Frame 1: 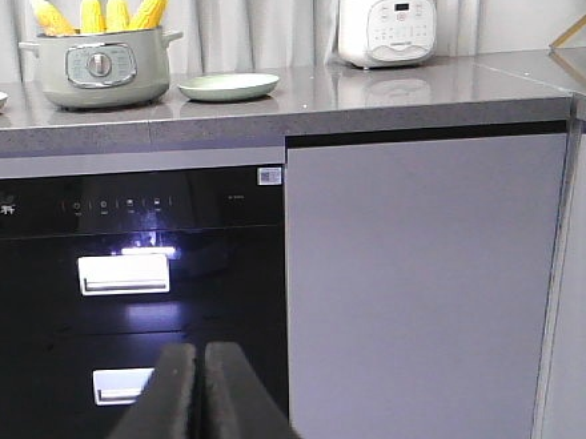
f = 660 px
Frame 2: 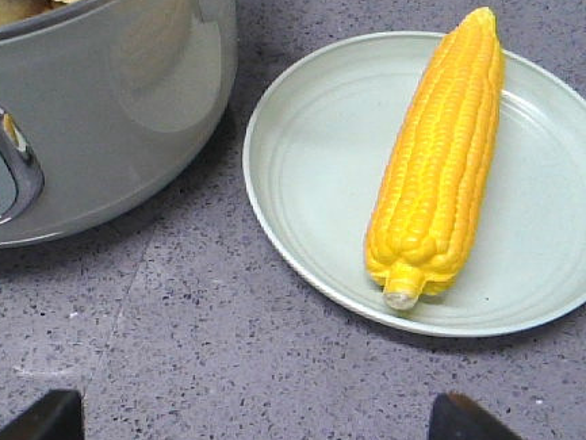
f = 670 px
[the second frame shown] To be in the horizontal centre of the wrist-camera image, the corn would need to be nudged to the left.
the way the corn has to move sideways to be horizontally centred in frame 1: right.
